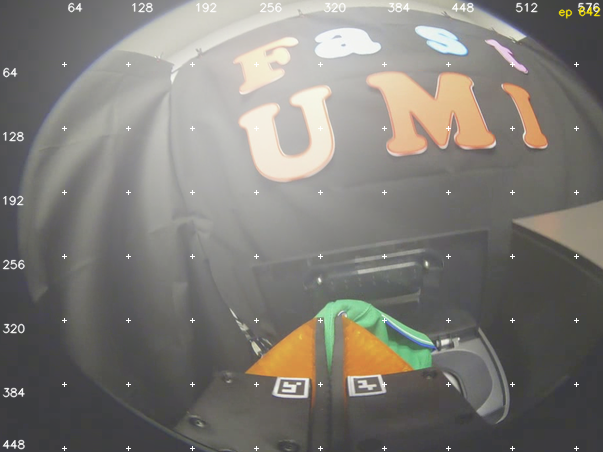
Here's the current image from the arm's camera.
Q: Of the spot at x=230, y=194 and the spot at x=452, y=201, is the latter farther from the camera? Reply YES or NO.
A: NO
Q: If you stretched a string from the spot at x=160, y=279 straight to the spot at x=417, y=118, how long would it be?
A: About 87.8 cm, straight-line.
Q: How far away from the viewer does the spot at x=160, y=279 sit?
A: The spot at x=160, y=279 sits about 51.2 cm away.
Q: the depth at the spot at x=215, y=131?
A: 59.9 cm, roughly.
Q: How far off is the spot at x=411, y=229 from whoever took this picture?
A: Maybe 50.6 cm.
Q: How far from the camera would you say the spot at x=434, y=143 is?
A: Roughly 42.3 cm from the viewpoint.
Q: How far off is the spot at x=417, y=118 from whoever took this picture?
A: 41.5 cm from the camera.
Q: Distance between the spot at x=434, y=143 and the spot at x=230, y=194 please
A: My estimate is 62.4 cm.
